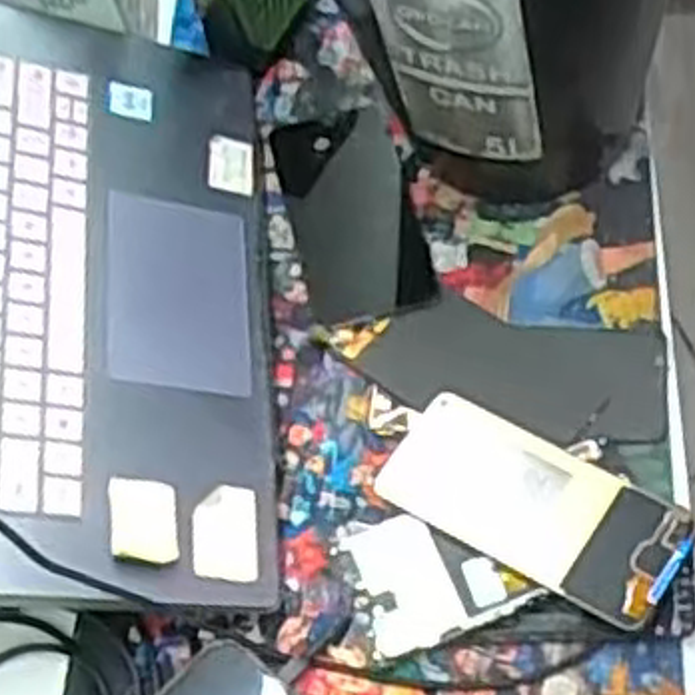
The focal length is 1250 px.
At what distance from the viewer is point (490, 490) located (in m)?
0.620

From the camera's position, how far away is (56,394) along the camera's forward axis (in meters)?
0.634

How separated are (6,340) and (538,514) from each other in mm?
270

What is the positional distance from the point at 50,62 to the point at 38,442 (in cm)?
24.1

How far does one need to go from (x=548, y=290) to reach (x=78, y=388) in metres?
0.256

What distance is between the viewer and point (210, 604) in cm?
59.7

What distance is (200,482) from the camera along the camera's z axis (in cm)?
63.4

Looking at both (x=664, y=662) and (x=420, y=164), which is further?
(x=420, y=164)

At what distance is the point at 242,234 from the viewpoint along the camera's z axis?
736mm

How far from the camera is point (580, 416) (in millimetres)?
661

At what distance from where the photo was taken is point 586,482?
2.022 feet

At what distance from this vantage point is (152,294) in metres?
0.693

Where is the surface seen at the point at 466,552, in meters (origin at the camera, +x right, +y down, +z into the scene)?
(0.058, 0.100, 0.609)

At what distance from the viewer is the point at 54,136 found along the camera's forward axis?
722mm

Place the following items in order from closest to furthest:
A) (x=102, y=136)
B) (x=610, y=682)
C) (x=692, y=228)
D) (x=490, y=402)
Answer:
(x=610, y=682), (x=490, y=402), (x=102, y=136), (x=692, y=228)

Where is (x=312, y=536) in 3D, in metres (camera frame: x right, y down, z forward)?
(-0.018, 0.097, 0.647)

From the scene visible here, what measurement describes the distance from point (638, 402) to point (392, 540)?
0.154 m

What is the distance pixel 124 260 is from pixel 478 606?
26.6 cm

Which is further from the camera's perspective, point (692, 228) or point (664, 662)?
point (692, 228)

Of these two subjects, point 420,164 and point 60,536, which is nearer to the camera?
point 60,536

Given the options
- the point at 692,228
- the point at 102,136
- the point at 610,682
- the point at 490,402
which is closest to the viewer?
the point at 610,682

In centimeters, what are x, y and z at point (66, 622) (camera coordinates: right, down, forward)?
(-13.6, 13.5, 62.7)

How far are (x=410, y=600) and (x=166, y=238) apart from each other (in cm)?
24.8
